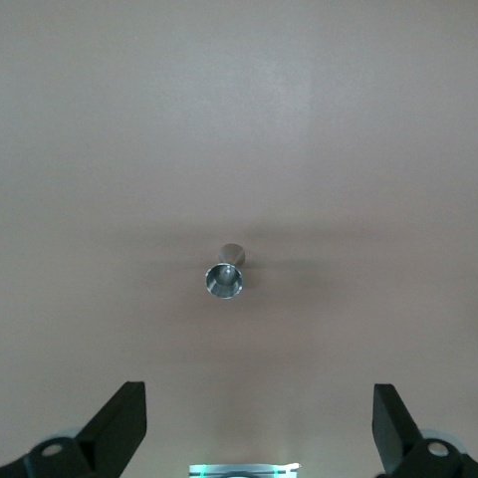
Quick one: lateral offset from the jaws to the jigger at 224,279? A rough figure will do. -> 7 cm to the left
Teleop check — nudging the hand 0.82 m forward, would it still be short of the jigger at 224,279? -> no
